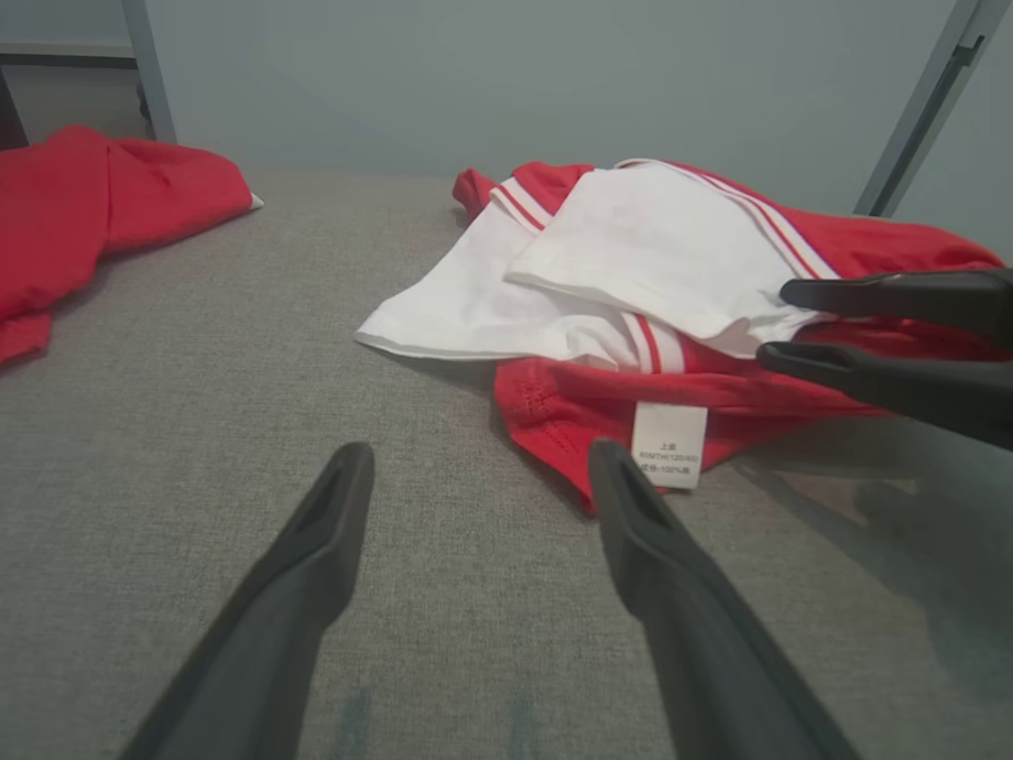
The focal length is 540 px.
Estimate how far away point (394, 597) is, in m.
0.170
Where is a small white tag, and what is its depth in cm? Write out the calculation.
Pixel: (668, 427)
Opposite edges: (632, 440), (702, 449)
Size in the image = √((702 − 632)² + (449 − 440)²) = 71 px
Physical size ≈ 2.6 cm
Depth = focal length × physical size / size in the image = 540 × 2.6 / 71 = 19.8 cm
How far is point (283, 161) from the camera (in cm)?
69.7
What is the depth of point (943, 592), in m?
0.187
